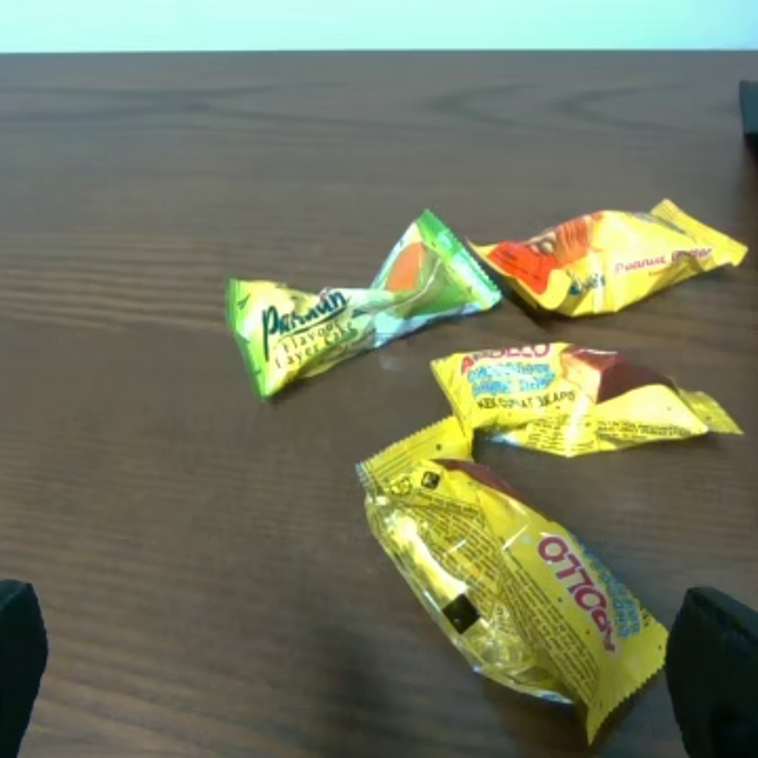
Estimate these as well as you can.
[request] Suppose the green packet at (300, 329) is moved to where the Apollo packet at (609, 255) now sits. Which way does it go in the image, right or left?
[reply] right
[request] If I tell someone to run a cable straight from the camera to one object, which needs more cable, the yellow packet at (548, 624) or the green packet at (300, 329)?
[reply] the green packet
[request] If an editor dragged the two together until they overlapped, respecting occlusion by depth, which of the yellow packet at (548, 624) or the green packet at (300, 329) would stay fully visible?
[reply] the yellow packet
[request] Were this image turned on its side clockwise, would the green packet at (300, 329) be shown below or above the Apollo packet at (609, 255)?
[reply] above
